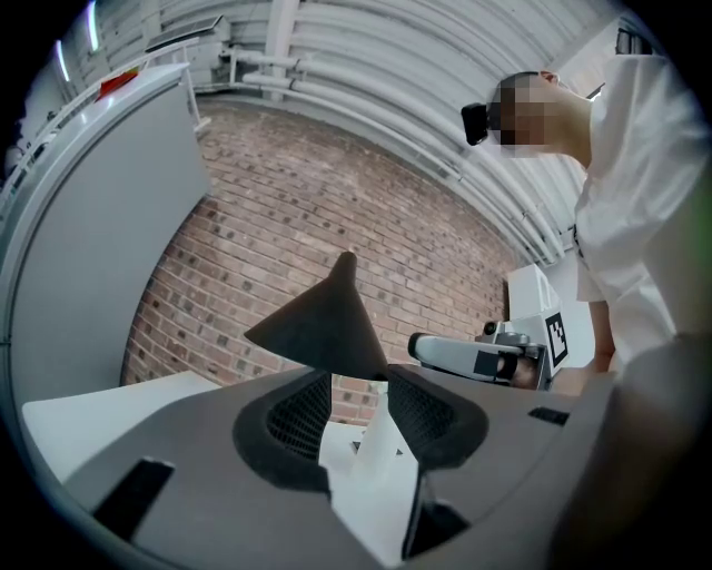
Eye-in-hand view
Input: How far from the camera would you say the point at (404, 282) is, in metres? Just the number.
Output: 0.848
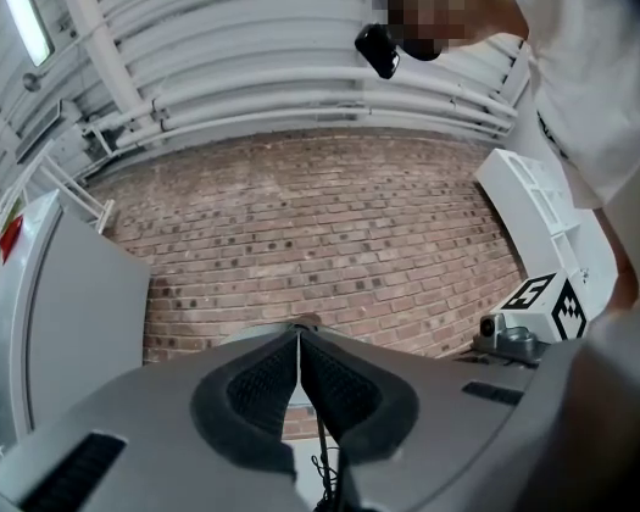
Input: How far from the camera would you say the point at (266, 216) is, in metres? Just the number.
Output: 0.891
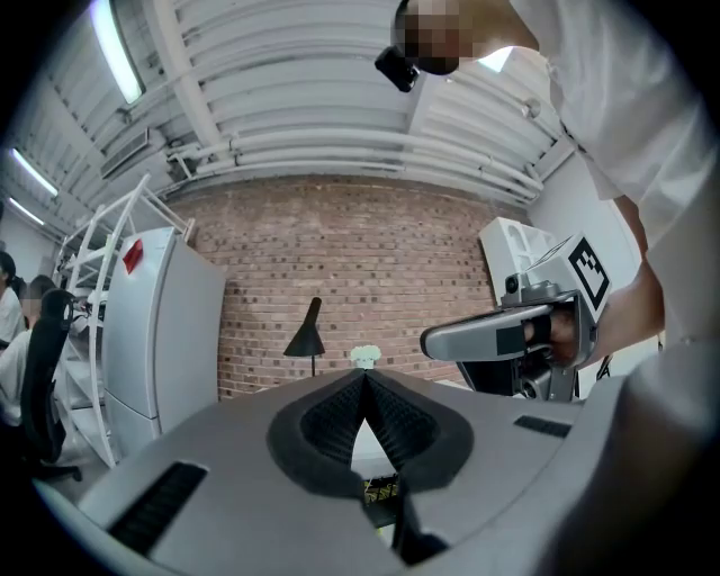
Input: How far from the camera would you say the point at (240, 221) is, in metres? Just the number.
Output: 1.203
